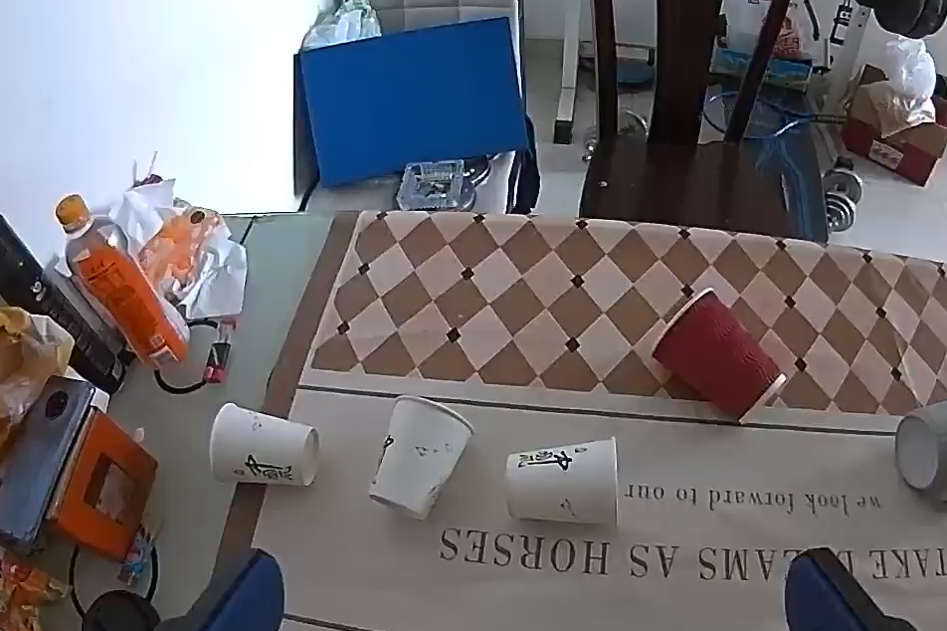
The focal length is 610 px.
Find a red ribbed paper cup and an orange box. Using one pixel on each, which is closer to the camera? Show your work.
Red ribbed paper cup: pixel (716, 356), depth ≈ 53.2 cm
Orange box: pixel (104, 486), depth ≈ 46.0 cm
Depths: 46.0 < 53.2
Closer: orange box
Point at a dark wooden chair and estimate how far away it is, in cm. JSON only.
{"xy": [676, 98], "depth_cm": 122.7}
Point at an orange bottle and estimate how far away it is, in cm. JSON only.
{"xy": [124, 287], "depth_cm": 50.1}
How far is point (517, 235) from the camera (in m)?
0.70
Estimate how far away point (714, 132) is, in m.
1.68
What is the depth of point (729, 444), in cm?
55.5
